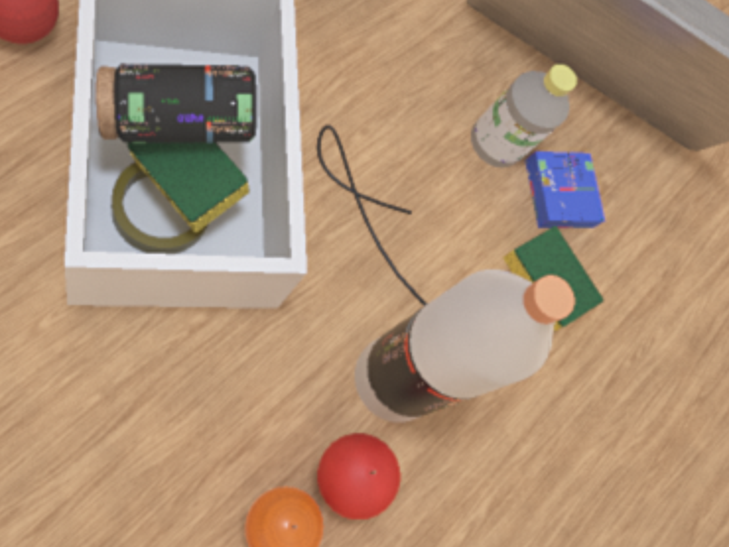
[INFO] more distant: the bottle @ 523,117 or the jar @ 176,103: the bottle
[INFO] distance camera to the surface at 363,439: 74.5 centimetres
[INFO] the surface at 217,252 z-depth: 81.2 centimetres
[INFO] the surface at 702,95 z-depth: 91.1 centimetres
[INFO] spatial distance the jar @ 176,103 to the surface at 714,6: 81.4 centimetres
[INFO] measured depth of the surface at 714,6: 113.3 centimetres
